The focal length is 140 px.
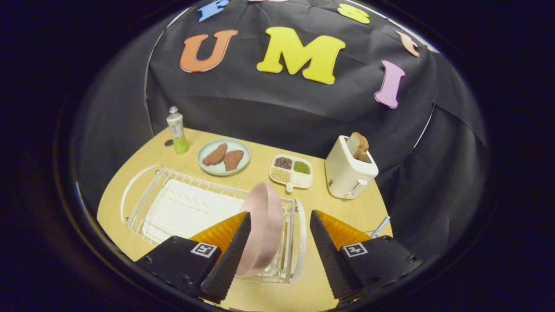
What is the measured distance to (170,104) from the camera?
1.747 ft

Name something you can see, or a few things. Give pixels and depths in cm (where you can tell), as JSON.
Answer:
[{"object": "pale green plate", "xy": [223, 156], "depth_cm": 50.1}, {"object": "green-bottomed bottle", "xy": [177, 130], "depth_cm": 40.6}, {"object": "white toaster", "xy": [348, 170], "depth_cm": 38.9}, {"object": "spoon handle", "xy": [381, 226], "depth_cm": 22.6}, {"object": "white wire dish rack", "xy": [186, 207]}, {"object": "pink plate", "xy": [262, 227]}]

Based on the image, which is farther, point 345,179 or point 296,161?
point 296,161

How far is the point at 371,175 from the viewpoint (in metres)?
0.365

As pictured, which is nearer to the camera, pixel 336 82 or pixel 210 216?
pixel 210 216

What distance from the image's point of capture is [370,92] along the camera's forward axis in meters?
0.484

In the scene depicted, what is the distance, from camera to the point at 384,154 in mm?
690

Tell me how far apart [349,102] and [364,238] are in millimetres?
644

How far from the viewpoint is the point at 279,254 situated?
260 mm

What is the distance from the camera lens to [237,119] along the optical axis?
63.8 cm

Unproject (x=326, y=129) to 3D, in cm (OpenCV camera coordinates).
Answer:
(21.9, -16.9, 64.0)

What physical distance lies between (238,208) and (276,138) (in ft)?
1.485

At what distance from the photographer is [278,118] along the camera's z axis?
0.629 m

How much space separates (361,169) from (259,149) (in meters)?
0.438

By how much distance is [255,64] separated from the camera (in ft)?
1.494

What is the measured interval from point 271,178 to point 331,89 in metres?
0.500

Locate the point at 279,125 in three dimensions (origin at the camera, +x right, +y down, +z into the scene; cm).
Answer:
(-1.2, -18.6, 65.2)
